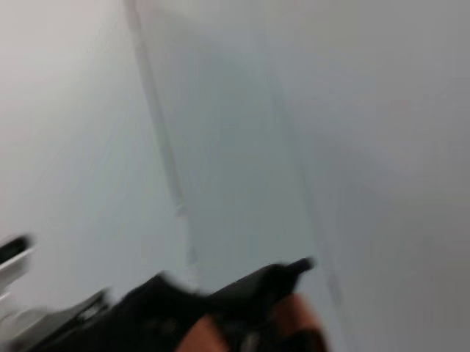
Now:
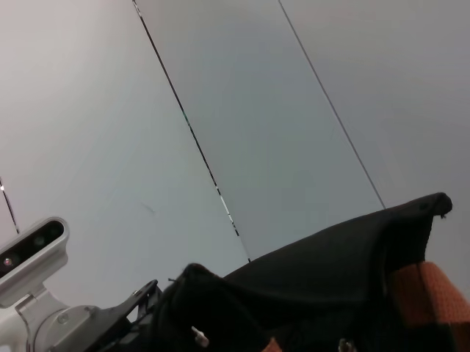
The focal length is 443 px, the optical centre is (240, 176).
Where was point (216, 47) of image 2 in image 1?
[204, 90]
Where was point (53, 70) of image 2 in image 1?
[49, 87]
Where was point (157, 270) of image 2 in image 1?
[119, 288]
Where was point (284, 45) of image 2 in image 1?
[265, 101]
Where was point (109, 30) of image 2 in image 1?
[106, 57]
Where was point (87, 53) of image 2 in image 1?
[82, 75]
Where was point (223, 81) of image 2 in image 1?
[206, 121]
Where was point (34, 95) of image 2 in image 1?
[27, 109]
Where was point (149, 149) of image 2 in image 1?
[128, 172]
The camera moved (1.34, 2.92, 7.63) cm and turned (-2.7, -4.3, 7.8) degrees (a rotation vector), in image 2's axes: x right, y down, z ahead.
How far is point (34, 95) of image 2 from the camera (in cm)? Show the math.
In image 1: (27, 109)
Lens distortion: small
Corrected for the turn = (27, 109) rotated by (2.7, 4.3, -7.8) degrees = (57, 117)
Parallax in x = 57 − 34 = 23 px
Pixels from centre = 57 − 240 = -183 px
Depth = (focal length × move right − pixels from centre × move ahead) ÷ parallax = (443 × 1.34 − (-183) × 7.63) ÷ 23 = (593.62 − (-1396.29)) ÷ 23 = 1989.91 ÷ 23 = 86.5 cm
